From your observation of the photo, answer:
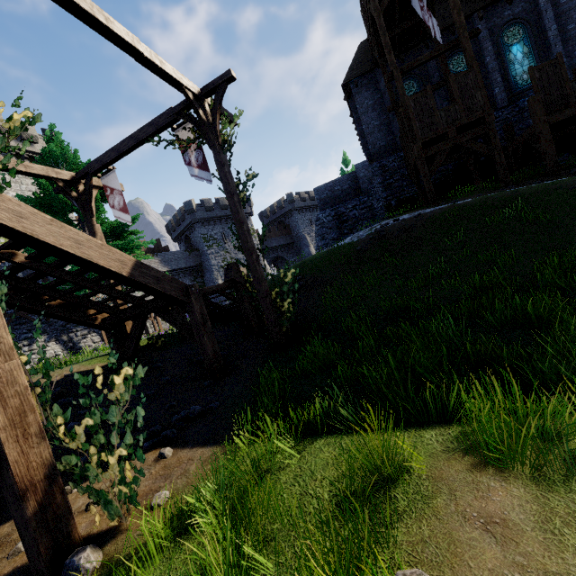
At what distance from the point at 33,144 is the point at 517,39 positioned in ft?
130

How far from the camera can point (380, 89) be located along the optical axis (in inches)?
793

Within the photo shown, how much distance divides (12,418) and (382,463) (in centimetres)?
358

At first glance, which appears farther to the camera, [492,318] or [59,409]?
[492,318]

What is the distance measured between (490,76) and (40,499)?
25981 millimetres

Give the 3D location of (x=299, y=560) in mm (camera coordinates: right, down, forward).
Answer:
(78, 1889, 1998)

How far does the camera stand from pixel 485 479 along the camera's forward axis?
7.55ft

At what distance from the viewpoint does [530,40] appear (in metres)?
17.1

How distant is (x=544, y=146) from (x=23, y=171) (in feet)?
63.0

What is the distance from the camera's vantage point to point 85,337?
27.2 m

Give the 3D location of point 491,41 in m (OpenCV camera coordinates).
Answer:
(12.52, -15.12, 17.69)

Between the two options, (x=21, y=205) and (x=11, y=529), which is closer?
(x=11, y=529)

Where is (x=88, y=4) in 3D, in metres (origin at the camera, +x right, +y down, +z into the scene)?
(-3.56, -5.06, 5.14)

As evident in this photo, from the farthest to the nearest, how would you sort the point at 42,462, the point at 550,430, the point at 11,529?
the point at 11,529
the point at 42,462
the point at 550,430

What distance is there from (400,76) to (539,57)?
35.4 feet

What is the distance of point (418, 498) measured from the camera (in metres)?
2.33

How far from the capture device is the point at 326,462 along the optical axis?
311cm

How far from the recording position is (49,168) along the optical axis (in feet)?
31.1

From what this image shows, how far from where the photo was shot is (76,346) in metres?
26.4

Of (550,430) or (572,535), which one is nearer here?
(572,535)

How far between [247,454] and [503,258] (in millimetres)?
8350

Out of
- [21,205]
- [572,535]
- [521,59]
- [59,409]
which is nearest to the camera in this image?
[572,535]

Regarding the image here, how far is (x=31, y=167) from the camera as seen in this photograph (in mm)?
9023
